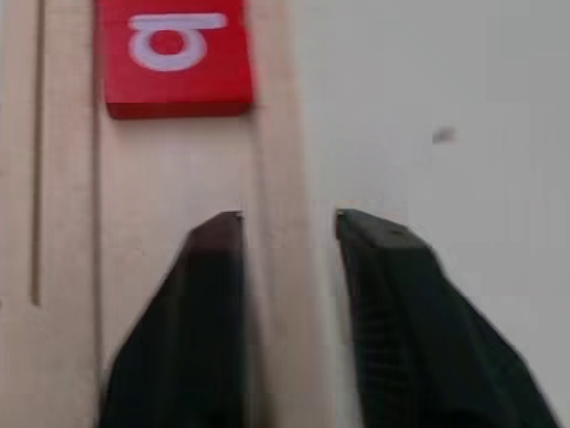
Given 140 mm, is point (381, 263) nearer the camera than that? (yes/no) Yes.
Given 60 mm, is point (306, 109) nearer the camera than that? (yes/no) No.
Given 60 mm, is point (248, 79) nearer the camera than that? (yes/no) No.
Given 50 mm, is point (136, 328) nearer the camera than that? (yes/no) No.
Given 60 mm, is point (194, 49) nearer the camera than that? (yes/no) No.
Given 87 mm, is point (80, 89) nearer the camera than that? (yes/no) No.
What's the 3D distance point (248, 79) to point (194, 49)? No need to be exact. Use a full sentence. The distance from point (248, 79) to point (194, 49) is 12 mm.
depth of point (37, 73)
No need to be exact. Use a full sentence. The distance from the camera to point (37, 73) is 113 mm.
